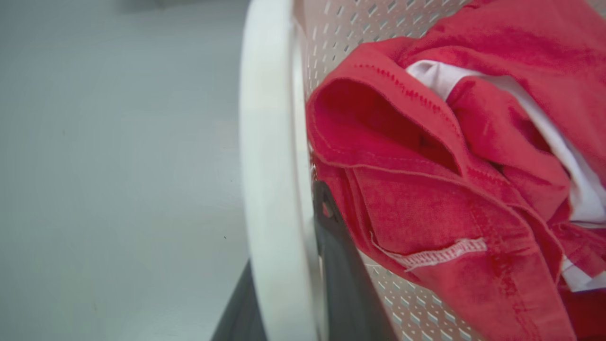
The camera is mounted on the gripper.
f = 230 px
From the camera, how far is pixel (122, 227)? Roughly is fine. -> 0.23 m
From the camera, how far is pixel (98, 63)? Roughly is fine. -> 0.22 m
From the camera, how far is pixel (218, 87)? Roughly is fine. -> 0.23 m
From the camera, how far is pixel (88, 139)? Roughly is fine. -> 0.22 m
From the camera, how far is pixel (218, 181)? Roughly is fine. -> 0.23 m
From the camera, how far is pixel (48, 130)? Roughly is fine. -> 0.22 m
